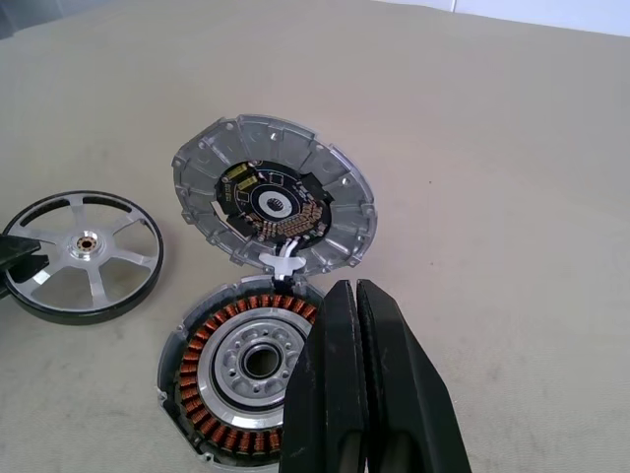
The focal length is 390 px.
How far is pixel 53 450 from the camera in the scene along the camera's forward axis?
177 millimetres

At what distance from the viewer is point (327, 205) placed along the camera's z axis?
0.166m

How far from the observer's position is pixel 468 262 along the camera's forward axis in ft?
0.804

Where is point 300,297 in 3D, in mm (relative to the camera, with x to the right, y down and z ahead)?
(-5, 32, 206)

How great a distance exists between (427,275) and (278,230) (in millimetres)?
104

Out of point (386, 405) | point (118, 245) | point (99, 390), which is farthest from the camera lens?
point (118, 245)

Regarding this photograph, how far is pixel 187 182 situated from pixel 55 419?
0.133 m

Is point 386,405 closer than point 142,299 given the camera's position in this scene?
Yes

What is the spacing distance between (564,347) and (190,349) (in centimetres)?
19.4

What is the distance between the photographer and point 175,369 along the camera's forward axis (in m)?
0.184

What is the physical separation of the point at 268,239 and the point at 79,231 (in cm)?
12.1

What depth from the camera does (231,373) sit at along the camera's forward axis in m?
0.178

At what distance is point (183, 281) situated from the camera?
9.59 inches

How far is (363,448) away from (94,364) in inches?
7.67

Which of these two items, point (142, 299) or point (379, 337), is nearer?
point (379, 337)

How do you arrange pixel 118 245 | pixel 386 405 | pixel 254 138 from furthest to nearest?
pixel 118 245 → pixel 254 138 → pixel 386 405

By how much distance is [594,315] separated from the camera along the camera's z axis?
219mm

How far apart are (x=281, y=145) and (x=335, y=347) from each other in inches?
3.73

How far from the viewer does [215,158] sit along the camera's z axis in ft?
0.513

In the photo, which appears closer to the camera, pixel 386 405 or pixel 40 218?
pixel 386 405

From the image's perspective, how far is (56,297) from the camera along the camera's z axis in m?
0.237

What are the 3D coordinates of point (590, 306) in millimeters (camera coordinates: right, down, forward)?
(162, 41, 223)

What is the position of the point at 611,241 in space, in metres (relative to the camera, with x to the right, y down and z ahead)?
(0.201, 0.004, 0.258)
